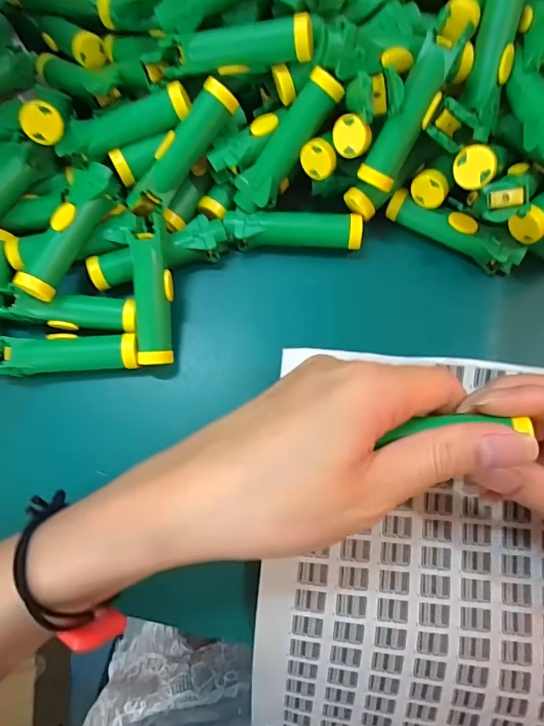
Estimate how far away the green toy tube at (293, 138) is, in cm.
26.1
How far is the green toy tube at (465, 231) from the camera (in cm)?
27.4
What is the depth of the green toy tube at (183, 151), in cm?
26.0
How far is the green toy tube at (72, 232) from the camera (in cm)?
26.0
